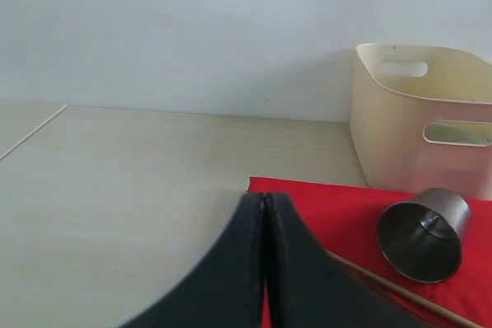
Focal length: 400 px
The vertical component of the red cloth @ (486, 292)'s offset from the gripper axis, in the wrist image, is 19.4 cm down.
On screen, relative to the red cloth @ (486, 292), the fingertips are higher.
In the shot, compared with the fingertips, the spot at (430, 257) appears lower.
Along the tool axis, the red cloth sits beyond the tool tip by 17.4 cm.
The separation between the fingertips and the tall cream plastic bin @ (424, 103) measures 34.8 cm.
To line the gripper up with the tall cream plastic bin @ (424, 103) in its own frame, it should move 16.6 cm right and 6.6 cm down.
